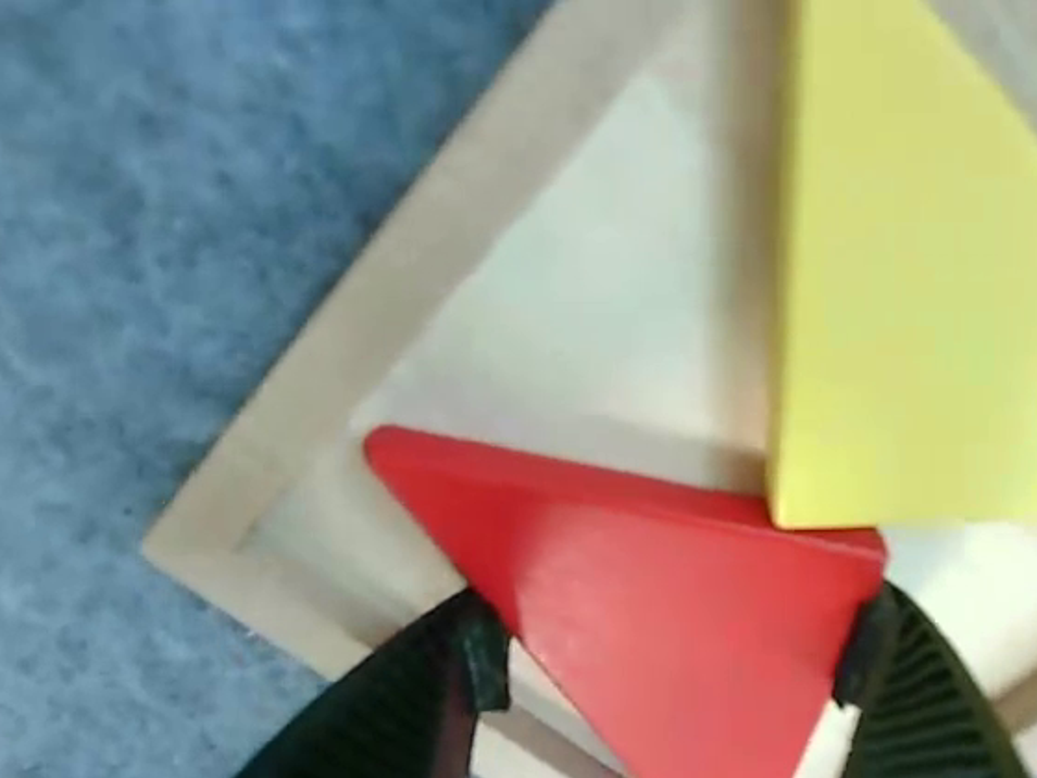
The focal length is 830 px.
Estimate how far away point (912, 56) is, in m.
0.074
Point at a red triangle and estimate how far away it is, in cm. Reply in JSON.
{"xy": [617, 586], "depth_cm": 10.8}
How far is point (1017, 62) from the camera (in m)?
0.075
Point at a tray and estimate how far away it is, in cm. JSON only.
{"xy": [304, 406], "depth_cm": 9.9}
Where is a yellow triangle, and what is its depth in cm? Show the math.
Location: (930, 295)
Edges: (970, 54), (970, 519)
Apparent size = 519 − 54 = 465 px
Physical size ≈ 4.9 cm
Distance = focal length × physical size / apparent size = 830 × 4.9 / 465 = 8.7 cm
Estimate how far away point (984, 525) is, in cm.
10.5
